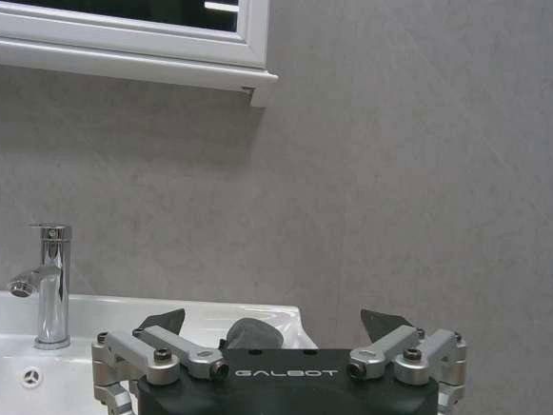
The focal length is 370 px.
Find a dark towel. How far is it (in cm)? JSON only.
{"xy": [252, 333], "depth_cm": 53.7}
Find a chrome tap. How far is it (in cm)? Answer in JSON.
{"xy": [51, 286], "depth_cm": 56.3}
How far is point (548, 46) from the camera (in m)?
0.750
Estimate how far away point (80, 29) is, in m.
0.539
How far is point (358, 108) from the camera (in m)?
0.707
